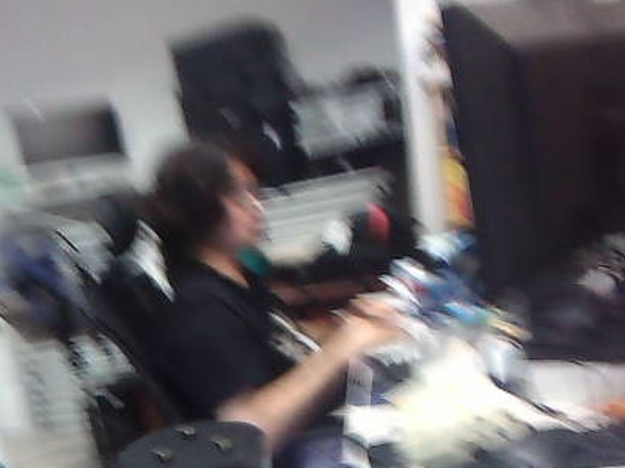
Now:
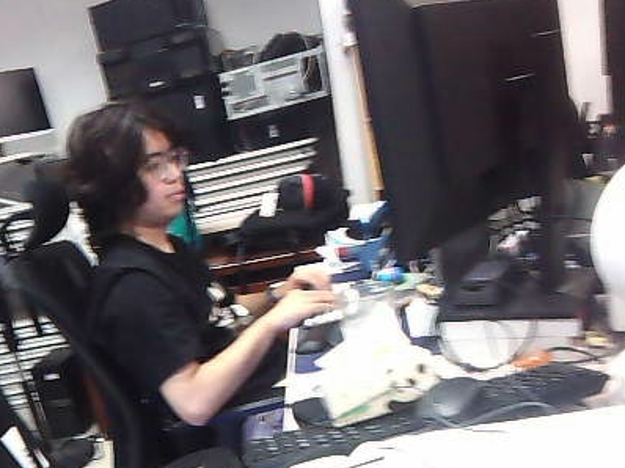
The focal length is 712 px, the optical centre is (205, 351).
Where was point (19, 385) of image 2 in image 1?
[84, 411]
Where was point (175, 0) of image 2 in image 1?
[251, 34]
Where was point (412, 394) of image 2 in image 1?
[492, 438]
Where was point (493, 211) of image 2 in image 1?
[581, 249]
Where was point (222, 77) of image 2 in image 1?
[295, 109]
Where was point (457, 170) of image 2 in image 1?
[544, 206]
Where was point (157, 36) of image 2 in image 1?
[234, 71]
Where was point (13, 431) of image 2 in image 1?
moved
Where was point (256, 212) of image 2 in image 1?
[324, 241]
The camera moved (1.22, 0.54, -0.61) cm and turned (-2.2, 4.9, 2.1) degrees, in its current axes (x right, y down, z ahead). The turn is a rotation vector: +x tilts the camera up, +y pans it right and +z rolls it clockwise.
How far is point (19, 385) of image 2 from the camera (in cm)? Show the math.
Match in image 1: (84, 411)
Lens distortion: small
With the camera's turn undone = (84, 411) rotated by (2.2, -4.9, -2.1) degrees = (23, 390)
Disparity in y = 390 - 385 = 5 px, too small to triangulate
Depth ~ 303.0 cm
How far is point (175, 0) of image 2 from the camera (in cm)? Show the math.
Match in image 1: (251, 34)
Lens distortion: small
With the camera's turn undone = (251, 34) rotated by (2.2, -4.9, -2.1) degrees = (178, 1)
Disparity in x = 178 - 175 = 3 px, too small to triangulate
Depth ~ 316.6 cm
